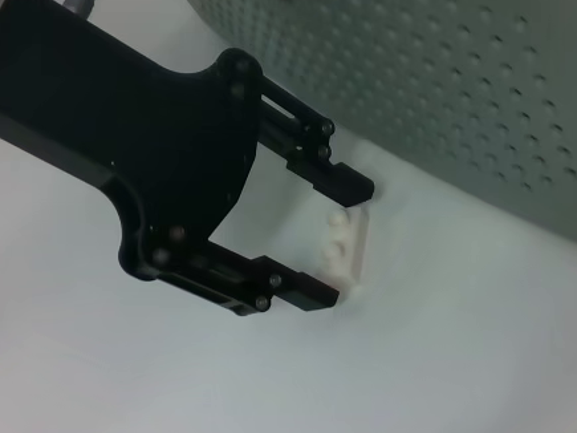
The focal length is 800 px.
Is point (x=52, y=323) farther from the camera than point (x=470, y=225)?

Yep.

Can you estimate how far the white block at (x=349, y=249) is from point (x=52, y=323) in cm?

16 cm.

What's the 3D distance point (x=385, y=101) to point (x=246, y=84) in cm?

6 cm.

depth of the white block at (x=349, y=249)
Report lengths in cm.

32 cm.

Point (x=427, y=367) — depth in cm?

29 cm.

From point (x=470, y=225), how far is point (x=395, y=279) in cm?

4 cm.

In three-dimensional space, how far apart are point (x=427, y=367) and point (x=358, y=203) in cm?

8 cm.

Ranking point (x=246, y=84) and point (x=358, y=203) by distance from the camera, which comes out farther?

Point (x=358, y=203).

